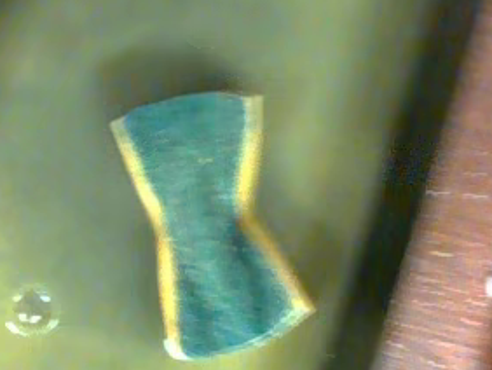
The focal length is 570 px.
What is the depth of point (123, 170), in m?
0.227
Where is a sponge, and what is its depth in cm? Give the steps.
Pixel: (236, 301)
Opposite edges: (181, 96), (244, 348)
Size in pixels = sqrt((244 - 181)^2 + (348 - 96)^2) = 260 px
Real size: about 9.1 cm
Distance = focal length * real size / size in pixels = 570 * 9.1 / 260 = 19.9 cm
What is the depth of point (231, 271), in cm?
19.9
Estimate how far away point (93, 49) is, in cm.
22.8
